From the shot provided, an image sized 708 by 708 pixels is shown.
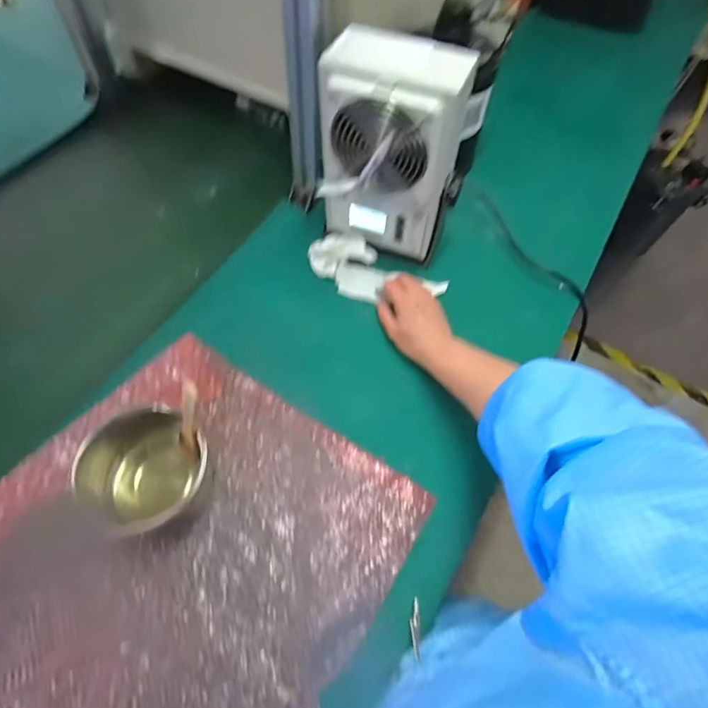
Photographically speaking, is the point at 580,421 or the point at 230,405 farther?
the point at 230,405

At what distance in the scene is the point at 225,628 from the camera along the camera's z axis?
417 millimetres

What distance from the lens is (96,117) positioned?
84.2cm

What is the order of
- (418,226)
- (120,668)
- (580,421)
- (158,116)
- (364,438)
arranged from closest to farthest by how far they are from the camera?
(580,421), (120,668), (418,226), (364,438), (158,116)

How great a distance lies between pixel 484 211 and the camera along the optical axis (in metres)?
0.652

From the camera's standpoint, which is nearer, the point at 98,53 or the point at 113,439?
the point at 113,439

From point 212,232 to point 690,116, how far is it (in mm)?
1558

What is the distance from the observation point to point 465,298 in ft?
2.192

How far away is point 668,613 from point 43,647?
0.495m

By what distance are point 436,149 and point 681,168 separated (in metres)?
1.571

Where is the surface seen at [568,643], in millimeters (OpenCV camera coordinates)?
(113, 153, 237)

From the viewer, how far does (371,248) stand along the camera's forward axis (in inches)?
25.01

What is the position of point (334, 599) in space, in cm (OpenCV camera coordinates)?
(-1.9, 23.6, 42.9)

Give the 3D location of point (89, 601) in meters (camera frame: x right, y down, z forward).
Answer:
(-0.252, 0.236, 0.425)

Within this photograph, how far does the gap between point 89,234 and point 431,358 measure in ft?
2.545

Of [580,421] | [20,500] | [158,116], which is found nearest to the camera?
[580,421]

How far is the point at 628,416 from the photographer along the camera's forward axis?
0.985 ft

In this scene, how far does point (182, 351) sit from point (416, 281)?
30.0 cm

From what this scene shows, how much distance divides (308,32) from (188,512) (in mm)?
537

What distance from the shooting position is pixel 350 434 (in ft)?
2.356

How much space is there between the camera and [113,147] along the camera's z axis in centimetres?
88.2

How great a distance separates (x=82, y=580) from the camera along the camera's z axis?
43.3 cm

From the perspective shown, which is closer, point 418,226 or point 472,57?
point 472,57
